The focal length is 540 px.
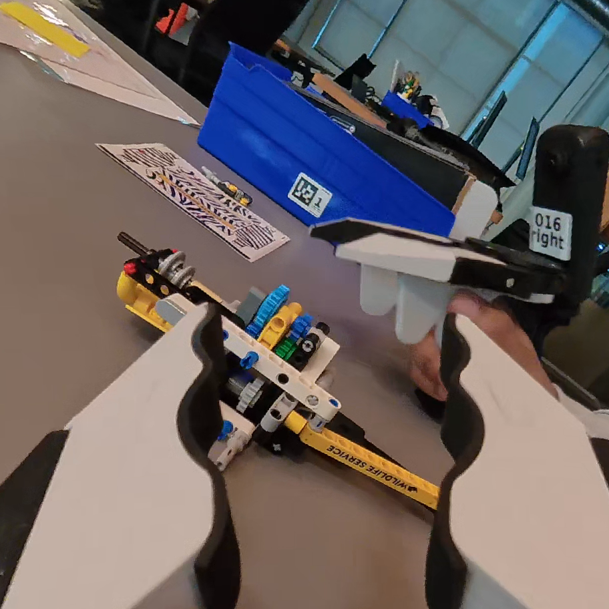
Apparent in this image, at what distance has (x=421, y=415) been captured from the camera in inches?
14.60

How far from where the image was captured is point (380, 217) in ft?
1.861

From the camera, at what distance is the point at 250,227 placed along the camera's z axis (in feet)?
1.586

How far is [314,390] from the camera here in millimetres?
229

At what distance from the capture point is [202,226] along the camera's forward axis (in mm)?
427

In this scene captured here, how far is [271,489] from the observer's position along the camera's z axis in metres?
0.225
